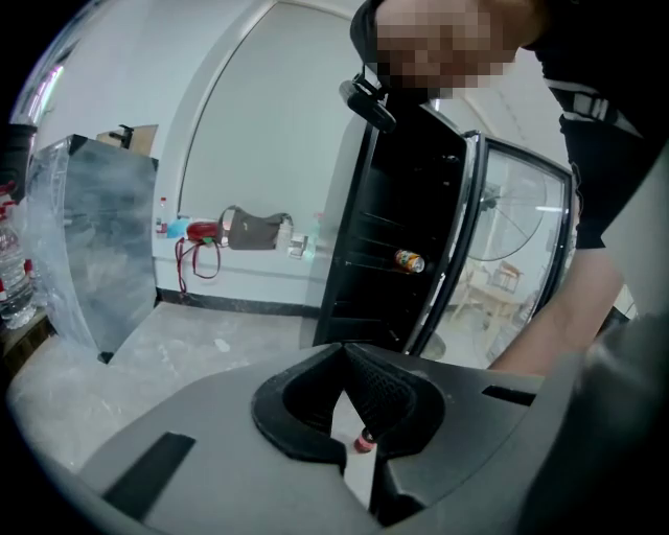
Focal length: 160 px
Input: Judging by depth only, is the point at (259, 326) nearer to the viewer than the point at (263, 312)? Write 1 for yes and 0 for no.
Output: 1
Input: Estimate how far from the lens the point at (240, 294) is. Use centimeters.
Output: 91.0 centimeters
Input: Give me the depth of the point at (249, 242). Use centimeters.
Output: 86.9 centimeters
